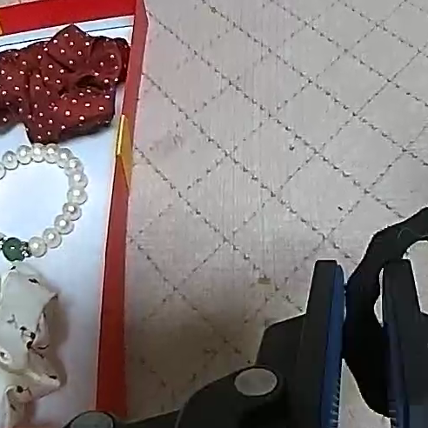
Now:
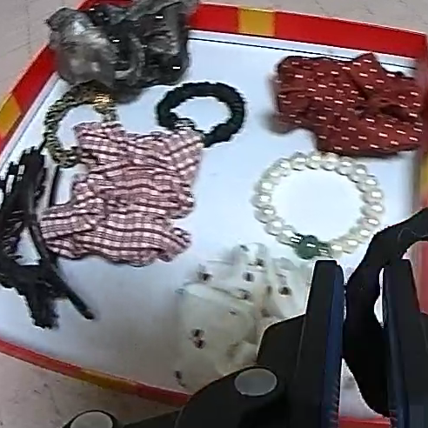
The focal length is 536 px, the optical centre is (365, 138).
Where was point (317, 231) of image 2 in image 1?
[20, 231]
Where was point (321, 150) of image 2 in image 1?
[31, 143]
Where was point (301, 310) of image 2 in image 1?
out of view
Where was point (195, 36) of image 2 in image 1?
out of view
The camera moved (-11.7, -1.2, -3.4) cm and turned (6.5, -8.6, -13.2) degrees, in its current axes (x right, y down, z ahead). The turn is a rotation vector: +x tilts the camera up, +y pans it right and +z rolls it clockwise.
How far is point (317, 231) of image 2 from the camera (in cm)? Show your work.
Match in image 1: (20, 231)
Lens distortion: too large to triangulate
Estimated depth ≈ 27.6 cm
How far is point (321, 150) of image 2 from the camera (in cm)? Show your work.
Match in image 1: (31, 143)
Lens distortion: too large to triangulate
Estimated depth ≈ 31.3 cm
